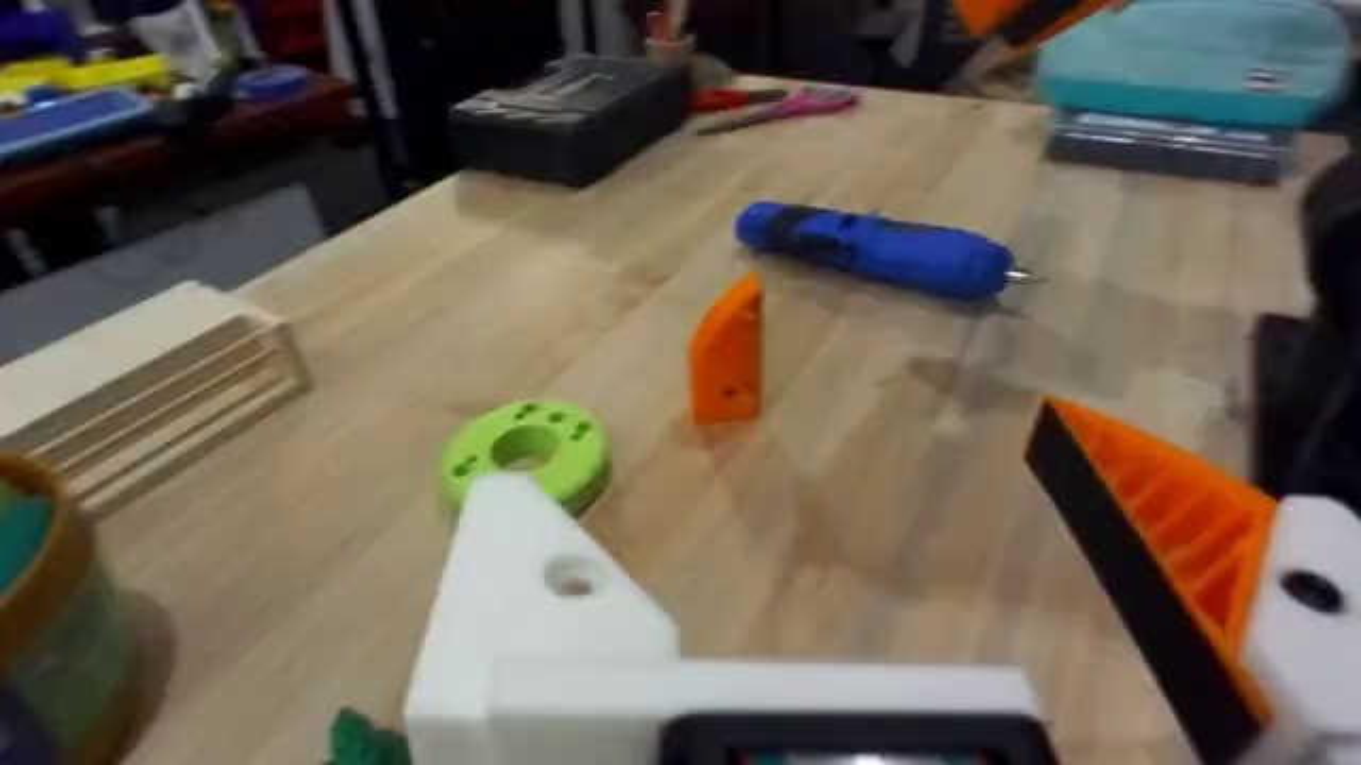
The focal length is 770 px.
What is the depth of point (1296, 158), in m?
0.695
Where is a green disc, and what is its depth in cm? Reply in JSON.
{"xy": [541, 436], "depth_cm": 43.6}
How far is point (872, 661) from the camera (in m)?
0.330
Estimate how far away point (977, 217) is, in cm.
65.0
